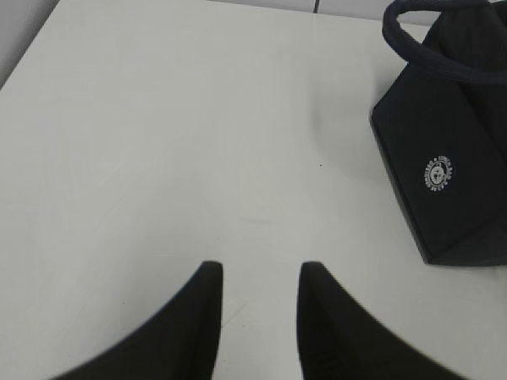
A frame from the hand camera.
- fingertip-to-logo lateral offset (inches): right: 6
- forward TCP travel left to the logo (inches): 10
